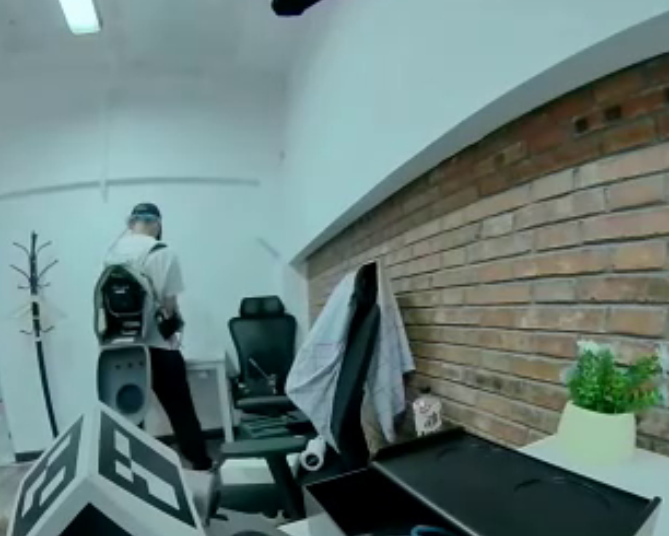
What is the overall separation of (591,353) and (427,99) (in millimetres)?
808

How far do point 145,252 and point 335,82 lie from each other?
1315 millimetres

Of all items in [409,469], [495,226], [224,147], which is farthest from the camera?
[224,147]

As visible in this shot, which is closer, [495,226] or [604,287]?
[604,287]

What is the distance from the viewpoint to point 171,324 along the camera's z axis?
1783 millimetres

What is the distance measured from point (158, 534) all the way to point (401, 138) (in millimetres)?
1130

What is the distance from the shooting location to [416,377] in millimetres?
1138

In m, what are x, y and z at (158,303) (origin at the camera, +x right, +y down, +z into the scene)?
(-0.955, 0.149, 1.717)

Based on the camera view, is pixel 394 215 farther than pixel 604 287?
Yes

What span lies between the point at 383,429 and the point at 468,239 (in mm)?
700

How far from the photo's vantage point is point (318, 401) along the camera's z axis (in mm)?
1177

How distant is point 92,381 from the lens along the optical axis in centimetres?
213.9

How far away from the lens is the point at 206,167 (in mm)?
2760

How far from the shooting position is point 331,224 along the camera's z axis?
169.7cm

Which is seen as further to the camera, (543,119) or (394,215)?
(394,215)

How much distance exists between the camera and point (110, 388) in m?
1.607

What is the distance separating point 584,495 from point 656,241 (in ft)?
1.642

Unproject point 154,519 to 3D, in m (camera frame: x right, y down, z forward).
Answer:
(-0.070, 0.085, 0.089)

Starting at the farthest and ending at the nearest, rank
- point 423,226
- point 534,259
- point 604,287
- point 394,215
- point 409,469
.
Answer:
point 394,215
point 423,226
point 534,259
point 604,287
point 409,469

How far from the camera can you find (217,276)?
2636 millimetres

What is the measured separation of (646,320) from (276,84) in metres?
3.386

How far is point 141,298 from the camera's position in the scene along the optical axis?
166.0cm

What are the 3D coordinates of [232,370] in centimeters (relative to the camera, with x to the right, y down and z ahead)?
(-76.9, 72.6, 232.2)
